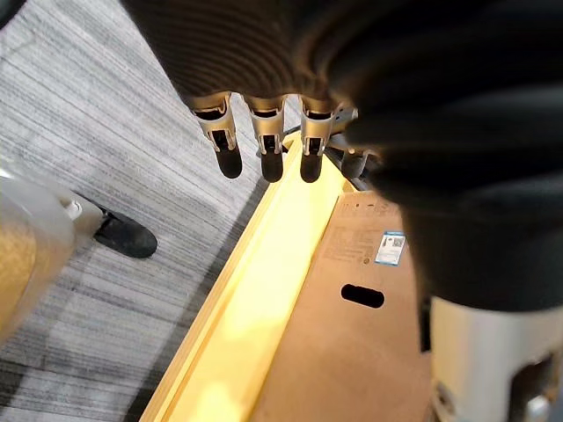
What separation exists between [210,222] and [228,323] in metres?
0.268

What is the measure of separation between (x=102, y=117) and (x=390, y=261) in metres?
0.595

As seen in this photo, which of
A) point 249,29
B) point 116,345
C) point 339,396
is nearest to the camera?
point 249,29

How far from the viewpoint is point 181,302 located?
1.947 feet

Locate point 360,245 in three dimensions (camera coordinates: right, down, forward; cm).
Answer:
(13.5, 5.0, 49.5)

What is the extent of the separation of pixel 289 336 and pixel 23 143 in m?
0.572

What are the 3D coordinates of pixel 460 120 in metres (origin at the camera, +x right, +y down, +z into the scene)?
(0.028, -0.016, 0.043)

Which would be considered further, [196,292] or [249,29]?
[196,292]

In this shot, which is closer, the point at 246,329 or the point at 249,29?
the point at 249,29

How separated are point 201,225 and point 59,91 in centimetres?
35.5

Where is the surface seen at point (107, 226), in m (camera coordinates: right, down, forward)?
(-0.338, 0.013, 0.495)

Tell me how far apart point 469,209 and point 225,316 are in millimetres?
455

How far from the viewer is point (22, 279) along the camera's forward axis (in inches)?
4.26

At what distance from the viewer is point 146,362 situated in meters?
0.547

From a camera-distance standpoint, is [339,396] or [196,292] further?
[196,292]

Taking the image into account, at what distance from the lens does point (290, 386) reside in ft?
1.453

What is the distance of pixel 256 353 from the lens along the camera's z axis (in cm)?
48.1

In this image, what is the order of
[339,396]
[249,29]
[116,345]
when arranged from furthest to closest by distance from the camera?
1. [116,345]
2. [339,396]
3. [249,29]

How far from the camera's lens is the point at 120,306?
1.712 ft

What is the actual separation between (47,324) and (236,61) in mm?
600

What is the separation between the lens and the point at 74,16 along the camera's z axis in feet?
1.579

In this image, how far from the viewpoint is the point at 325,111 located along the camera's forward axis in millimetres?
125

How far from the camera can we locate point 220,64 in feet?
0.249
